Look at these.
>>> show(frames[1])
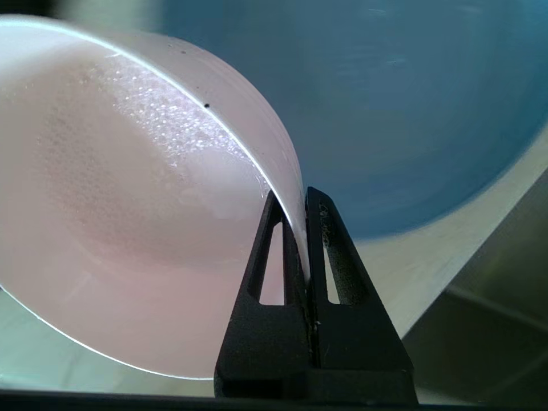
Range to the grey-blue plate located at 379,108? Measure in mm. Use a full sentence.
The distance between the lens and the grey-blue plate located at 379,108 is 212 millimetres.
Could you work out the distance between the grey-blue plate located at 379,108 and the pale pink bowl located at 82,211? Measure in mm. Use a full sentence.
The actual distance between the grey-blue plate located at 379,108 and the pale pink bowl located at 82,211 is close to 165 millimetres.
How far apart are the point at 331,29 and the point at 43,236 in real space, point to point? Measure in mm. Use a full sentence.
From the point at 331,29 to the point at 43,236 it is 171 millimetres.
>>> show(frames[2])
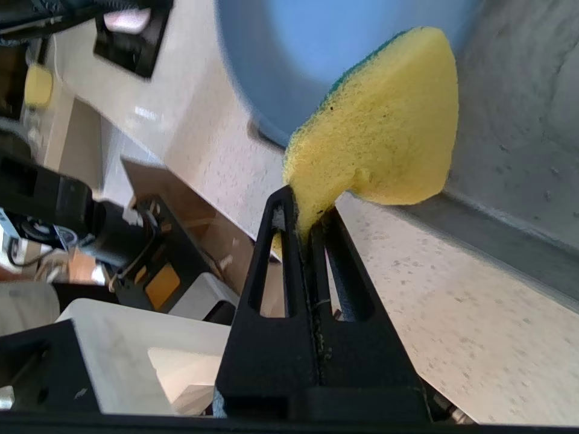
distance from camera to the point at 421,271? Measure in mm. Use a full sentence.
From the lens, the point at 421,271 is about 322 millimetres away.
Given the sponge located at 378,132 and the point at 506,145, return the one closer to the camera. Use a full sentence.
In the comparison between the sponge located at 378,132 and the point at 506,145, the closer to the camera is the sponge located at 378,132.
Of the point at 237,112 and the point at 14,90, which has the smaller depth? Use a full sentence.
Checking the point at 237,112 against the point at 14,90, the one with less depth is the point at 237,112.
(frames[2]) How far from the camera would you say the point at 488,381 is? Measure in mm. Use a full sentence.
From where the picture was taken, the point at 488,381 is about 282 millimetres away.
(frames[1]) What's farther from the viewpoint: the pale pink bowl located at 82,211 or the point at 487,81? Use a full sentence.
Of the pale pink bowl located at 82,211 and the point at 487,81, the more remote from the camera is the point at 487,81.
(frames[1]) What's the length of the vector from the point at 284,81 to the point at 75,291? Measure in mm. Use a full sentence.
The distance from the point at 284,81 to the point at 75,291 is 146 millimetres.
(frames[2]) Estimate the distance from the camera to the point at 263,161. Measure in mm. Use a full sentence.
The scene depth at the point at 263,161 is 435 millimetres.
